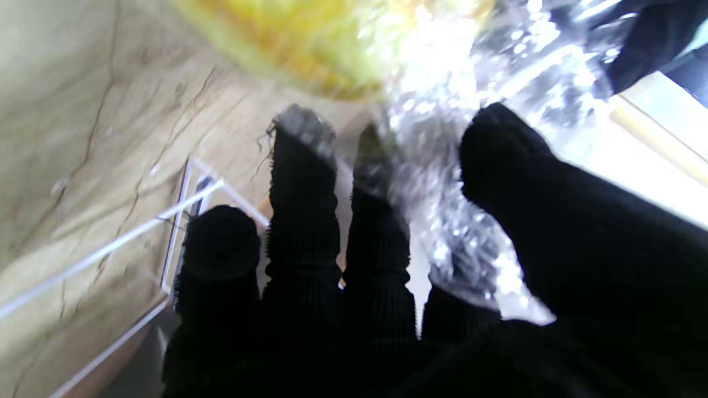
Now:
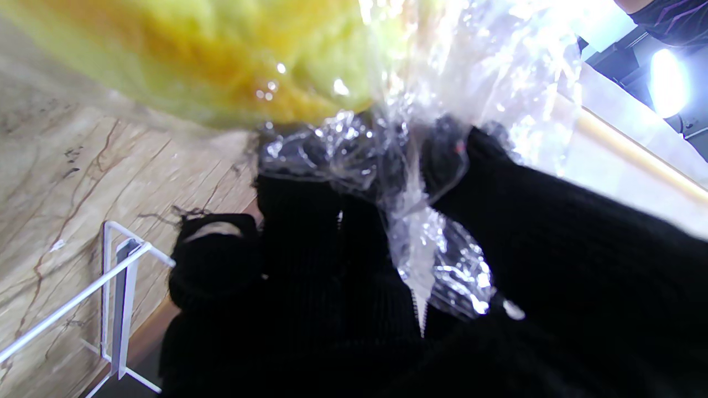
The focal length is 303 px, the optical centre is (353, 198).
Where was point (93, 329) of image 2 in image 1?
[160, 258]
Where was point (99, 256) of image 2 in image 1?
[178, 189]
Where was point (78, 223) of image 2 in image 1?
[171, 154]
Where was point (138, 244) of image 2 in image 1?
[213, 179]
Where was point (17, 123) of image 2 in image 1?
[151, 57]
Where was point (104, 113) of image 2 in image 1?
[206, 61]
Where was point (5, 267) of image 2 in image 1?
[118, 178]
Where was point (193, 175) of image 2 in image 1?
[256, 132]
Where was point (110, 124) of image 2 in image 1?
[208, 71]
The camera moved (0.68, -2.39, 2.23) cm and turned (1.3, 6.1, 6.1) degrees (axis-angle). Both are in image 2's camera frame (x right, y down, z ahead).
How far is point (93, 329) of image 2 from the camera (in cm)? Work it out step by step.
In image 1: (160, 258)
Lens distortion: small
Without the rotation = (160, 258) rotated by (-1.3, -6.1, -6.1) degrees = (119, 294)
Disparity in y = 294 − 329 = -35 px
Pixels from centre = 294 − 198 = 96 px
Depth = (focal length × move down − pixels from centre × move ahead) ÷ disparity = (303 × (-2.39) − 96 × 2.23) ÷ (-35) = (-724.17 − 214.08) ÷ (-35) = -938.25 ÷ (-35) = 26.8 cm
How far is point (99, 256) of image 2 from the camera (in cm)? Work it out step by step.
In image 1: (178, 189)
Lens distortion: small
Without the rotation = (178, 189) rotated by (-1.3, -6.1, -6.1) degrees = (132, 217)
Disparity in y = 217 − 256 = -39 px
Pixels from centre = 217 − 198 = 19 px
Depth = (focal length × move down − pixels from centre × move ahead) ÷ disparity = (303 × (-2.39) − 19 × 2.23) ÷ (-39) = (-724.17 − 42.37) ÷ (-39) = -766.54 ÷ (-39) = 19.7 cm
